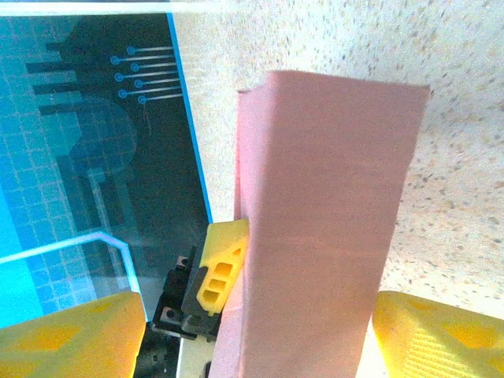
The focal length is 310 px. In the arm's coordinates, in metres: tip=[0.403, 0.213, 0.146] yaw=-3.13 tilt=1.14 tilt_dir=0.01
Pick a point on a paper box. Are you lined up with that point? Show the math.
Paper box: pixel (324, 220)
Spot straight below the gripper: right of the image
Offset right in the image ≈ 0.005 m (measured parallel to the ground, though from here the point appears left of the landing spot)
Offset up in the image ≈ 0.029 m
Image right, in the arm's axes = (cos(yaw), sin(yaw)) = (cos(-3.13), sin(-3.13)) = (-1.000, -0.012)
Image up, in the arm's axes = (-sin(yaw), cos(yaw)) = (0.012, -1.000)
Move = offset right · image right + offset up · image up = 0.005 · (-1.000, -0.012) + 0.029 · (0.012, -1.000) = (-0.005, -0.029) m
Goal = tip + move = (0.403, 0.213) + (-0.005, -0.029) = (0.398, 0.184) m
Distance to move = √((-0.005)² + (-0.029)²) = 0.029 m
Lined up (within 0.02 m)? 0.029 ≥ 0.02, so no
